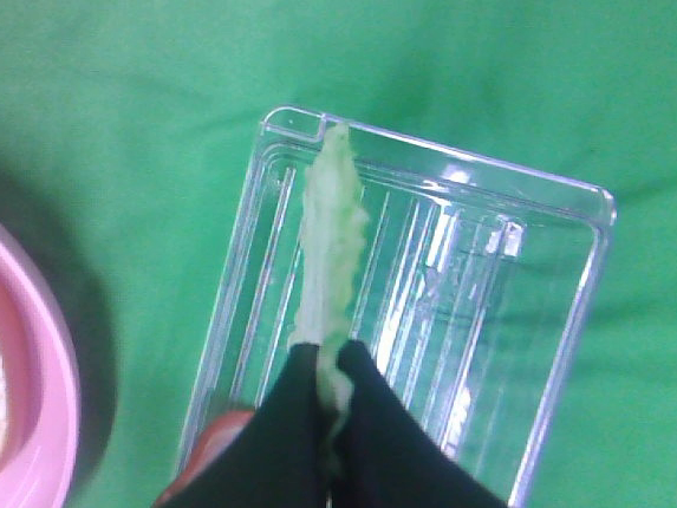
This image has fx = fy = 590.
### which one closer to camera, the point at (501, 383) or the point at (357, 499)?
It's the point at (357, 499).

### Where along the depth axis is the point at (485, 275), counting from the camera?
It's 26.4 centimetres away.

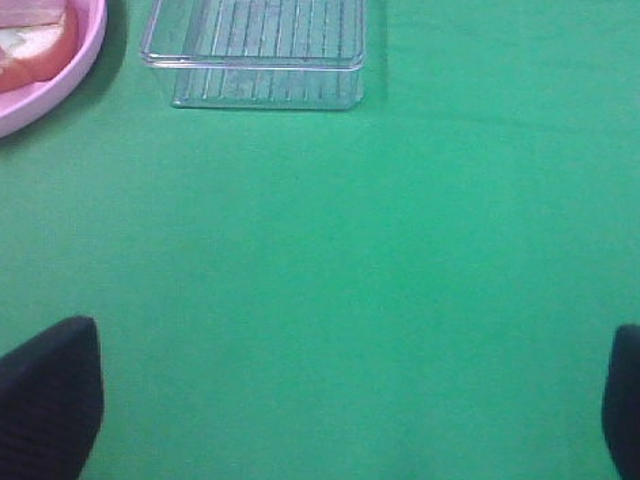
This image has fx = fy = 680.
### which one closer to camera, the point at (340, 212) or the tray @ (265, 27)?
It's the point at (340, 212).

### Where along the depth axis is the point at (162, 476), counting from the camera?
It's 31.7 centimetres away.

